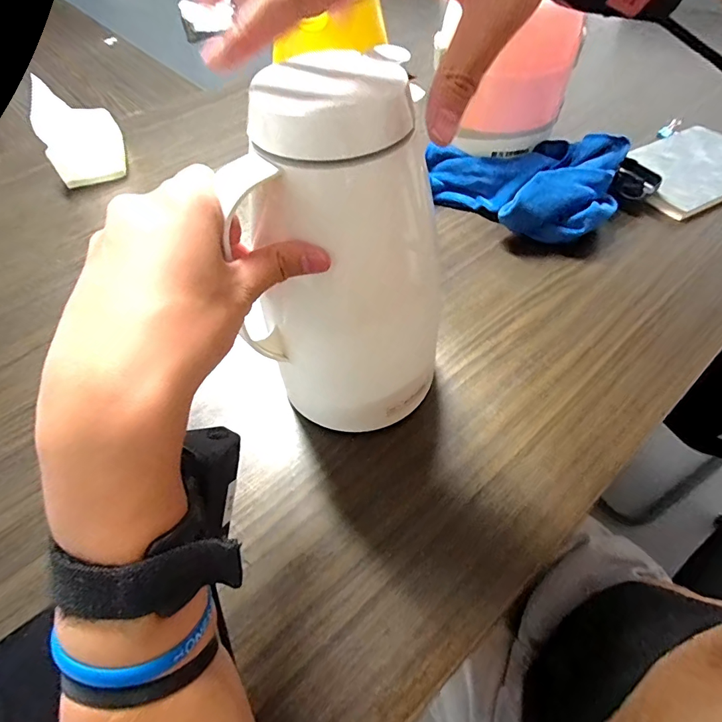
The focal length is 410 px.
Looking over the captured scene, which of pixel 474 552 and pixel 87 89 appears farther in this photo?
pixel 87 89

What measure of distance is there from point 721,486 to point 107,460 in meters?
1.35

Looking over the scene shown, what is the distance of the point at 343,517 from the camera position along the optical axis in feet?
1.12

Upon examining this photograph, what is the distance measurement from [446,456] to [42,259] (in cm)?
58.0

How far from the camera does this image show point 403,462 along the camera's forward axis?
1.201 feet

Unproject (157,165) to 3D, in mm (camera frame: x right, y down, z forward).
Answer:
(-341, -328, 694)

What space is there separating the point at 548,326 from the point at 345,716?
39.0 cm

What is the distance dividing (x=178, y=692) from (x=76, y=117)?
31.97 inches

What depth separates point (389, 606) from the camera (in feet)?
1.00

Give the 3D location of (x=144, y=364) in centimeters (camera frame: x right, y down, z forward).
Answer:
(-8.0, 0.1, 15.4)

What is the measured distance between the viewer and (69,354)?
6.08 inches

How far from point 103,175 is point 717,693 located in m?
0.90

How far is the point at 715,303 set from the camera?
47.2 centimetres

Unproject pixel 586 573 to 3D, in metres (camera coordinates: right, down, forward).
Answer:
(0.272, 0.255, 0.498)

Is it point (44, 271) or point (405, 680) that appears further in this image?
point (44, 271)

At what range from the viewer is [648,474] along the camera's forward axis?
3.540 feet

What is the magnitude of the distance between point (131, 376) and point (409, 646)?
0.27 meters

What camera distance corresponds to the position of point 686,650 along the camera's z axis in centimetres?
31.3

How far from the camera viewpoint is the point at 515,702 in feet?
1.38

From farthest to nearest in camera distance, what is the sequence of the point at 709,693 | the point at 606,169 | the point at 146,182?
the point at 146,182 > the point at 606,169 > the point at 709,693

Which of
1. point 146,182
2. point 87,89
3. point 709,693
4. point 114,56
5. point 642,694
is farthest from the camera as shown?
point 114,56

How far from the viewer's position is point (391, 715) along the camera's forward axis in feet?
0.88

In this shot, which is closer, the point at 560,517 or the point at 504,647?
the point at 560,517
